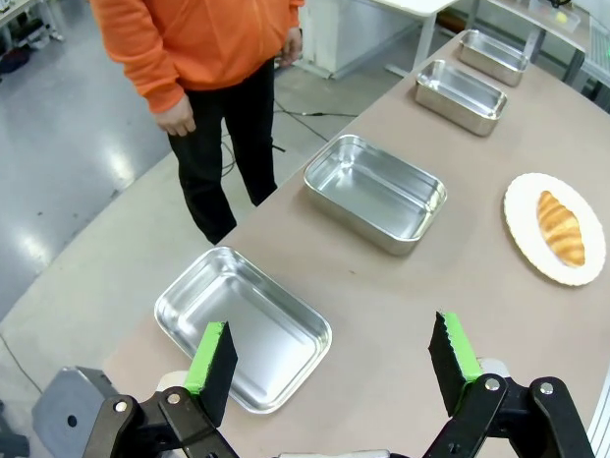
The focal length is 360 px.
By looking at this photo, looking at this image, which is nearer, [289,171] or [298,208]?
[298,208]

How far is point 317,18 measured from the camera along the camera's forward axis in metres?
1.981

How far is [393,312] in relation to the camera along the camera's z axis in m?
0.437

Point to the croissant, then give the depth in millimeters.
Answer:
(561, 228), 462 millimeters

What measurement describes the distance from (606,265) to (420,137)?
423 mm

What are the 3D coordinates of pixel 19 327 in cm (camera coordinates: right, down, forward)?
(-138.6, 47.4, 128.0)

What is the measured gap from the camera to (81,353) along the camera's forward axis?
4.095 ft

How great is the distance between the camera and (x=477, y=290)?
45.1 centimetres

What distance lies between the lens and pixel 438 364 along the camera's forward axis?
123mm

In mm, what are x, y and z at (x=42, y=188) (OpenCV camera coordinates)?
(-1570, -248, 1720)

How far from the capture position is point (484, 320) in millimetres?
426

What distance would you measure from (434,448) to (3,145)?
120.13 inches

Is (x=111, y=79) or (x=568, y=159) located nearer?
(x=568, y=159)

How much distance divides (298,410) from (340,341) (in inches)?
3.86

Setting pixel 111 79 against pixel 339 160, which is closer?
pixel 339 160

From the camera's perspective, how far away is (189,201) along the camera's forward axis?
1.201 meters

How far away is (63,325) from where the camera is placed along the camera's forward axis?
4.289 feet

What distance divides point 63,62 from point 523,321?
372.9 cm
